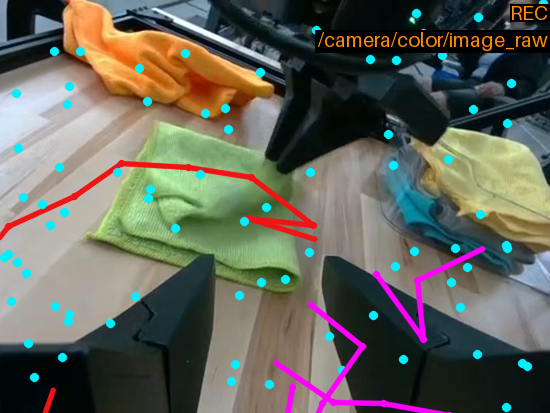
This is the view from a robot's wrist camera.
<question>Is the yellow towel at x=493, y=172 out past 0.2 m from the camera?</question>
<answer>yep</answer>
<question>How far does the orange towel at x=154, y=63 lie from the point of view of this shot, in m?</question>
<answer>0.418</answer>
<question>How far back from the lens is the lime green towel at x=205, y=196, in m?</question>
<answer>0.316</answer>
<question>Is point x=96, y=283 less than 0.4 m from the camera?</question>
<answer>yep</answer>
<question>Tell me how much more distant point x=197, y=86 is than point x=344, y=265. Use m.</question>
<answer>0.354</answer>
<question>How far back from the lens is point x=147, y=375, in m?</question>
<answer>0.047</answer>
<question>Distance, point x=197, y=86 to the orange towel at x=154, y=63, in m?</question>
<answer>0.058</answer>
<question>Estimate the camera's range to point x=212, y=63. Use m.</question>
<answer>0.438</answer>
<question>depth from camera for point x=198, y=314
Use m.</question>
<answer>0.078</answer>
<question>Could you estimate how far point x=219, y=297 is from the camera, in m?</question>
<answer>0.257</answer>
